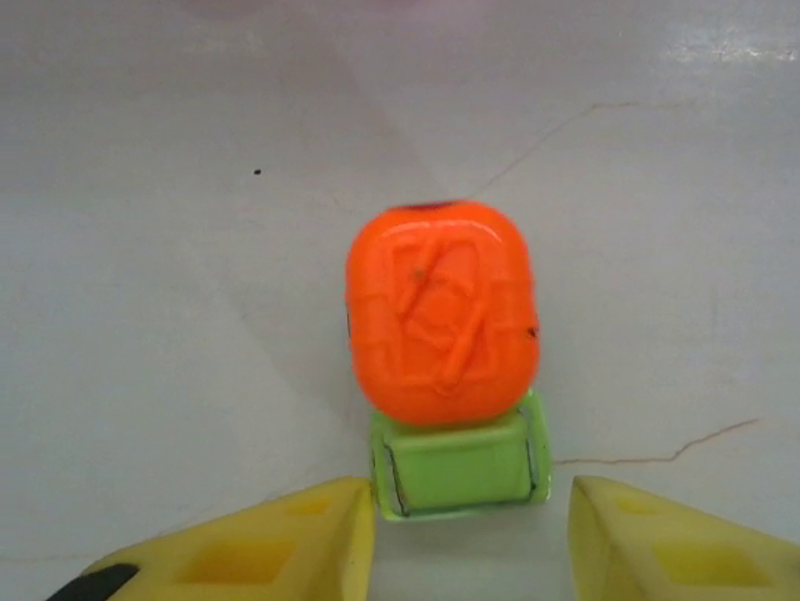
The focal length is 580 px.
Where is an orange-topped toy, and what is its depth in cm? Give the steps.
Location: (441, 280)
Opposite edges: (431, 204), (453, 424)
Size in pixels = sqrt((453 - 431)^2 + (424 - 204)^2) = 221 px
Real size: about 3.0 cm
Distance from the camera = focal length * real size / size in pixels = 580 * 3.0 / 221 = 7.9 cm
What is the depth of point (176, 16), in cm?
11.6
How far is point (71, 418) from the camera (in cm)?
10.9
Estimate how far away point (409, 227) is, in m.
0.076
